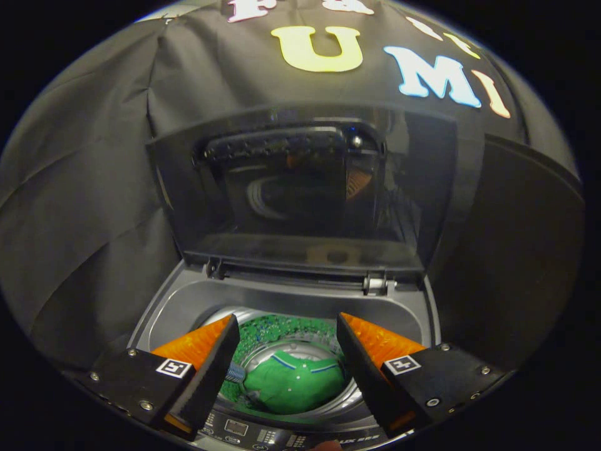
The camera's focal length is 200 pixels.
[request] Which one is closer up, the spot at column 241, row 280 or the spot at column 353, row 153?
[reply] the spot at column 353, row 153
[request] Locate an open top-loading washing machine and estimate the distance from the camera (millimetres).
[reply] column 178, row 301, 257 millimetres
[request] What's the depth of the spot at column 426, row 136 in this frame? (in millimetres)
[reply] ~153 millimetres
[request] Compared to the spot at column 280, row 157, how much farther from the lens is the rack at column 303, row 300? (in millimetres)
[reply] not in the image
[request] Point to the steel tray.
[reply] no steel tray in view
